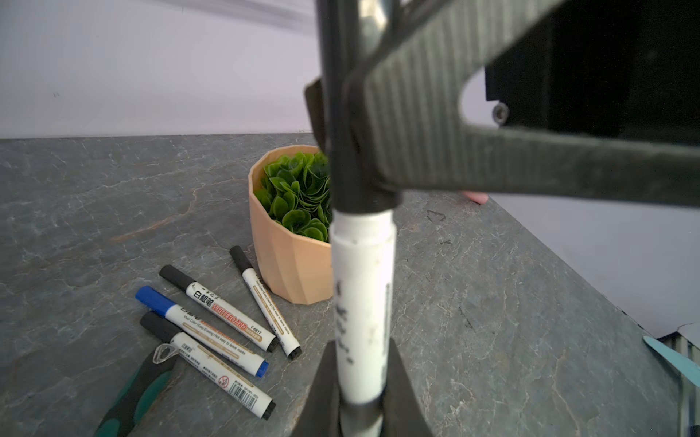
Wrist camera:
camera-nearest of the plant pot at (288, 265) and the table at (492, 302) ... the plant pot
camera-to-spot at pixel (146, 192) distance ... 316mm
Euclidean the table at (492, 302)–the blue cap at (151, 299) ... 430mm
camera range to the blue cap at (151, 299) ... 228mm
